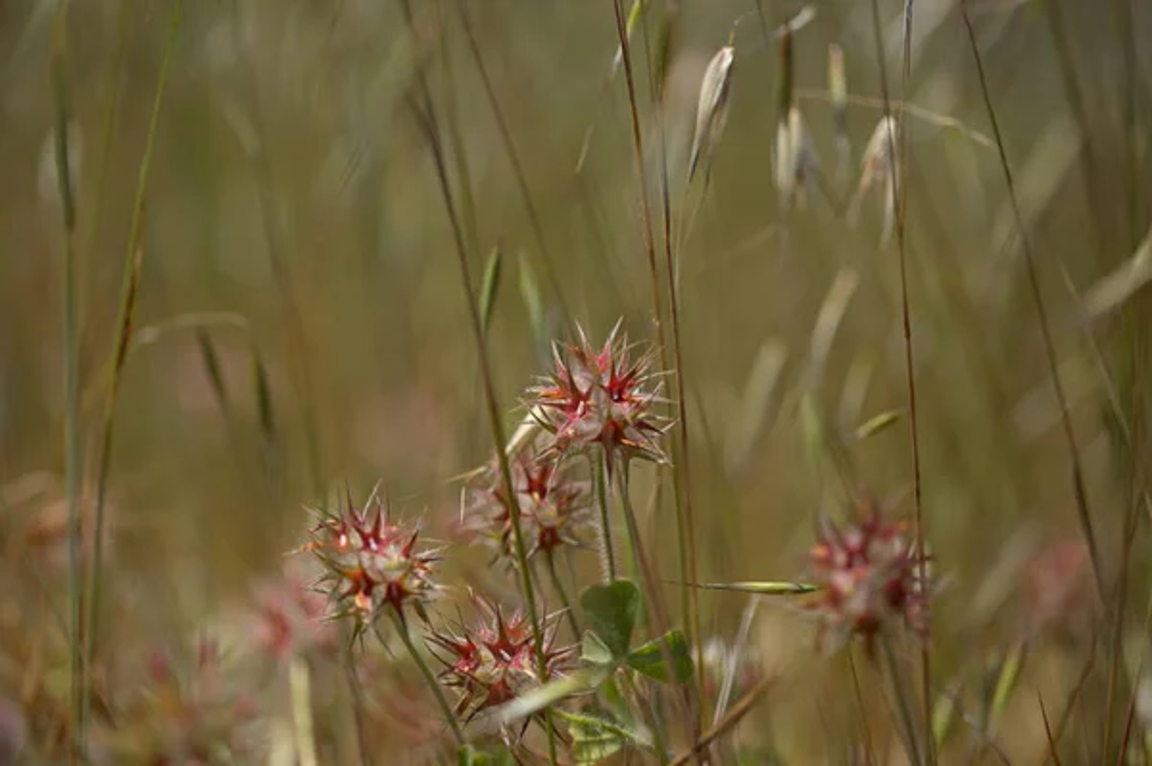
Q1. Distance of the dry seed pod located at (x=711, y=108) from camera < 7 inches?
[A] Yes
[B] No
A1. B

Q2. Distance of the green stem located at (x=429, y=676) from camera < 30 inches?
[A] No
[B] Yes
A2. B

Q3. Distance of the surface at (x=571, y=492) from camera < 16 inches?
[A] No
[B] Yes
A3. B

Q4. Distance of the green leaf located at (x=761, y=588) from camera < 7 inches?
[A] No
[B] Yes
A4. A

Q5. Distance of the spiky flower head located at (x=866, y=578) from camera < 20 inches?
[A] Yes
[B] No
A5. A

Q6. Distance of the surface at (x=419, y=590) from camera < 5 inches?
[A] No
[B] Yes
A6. A

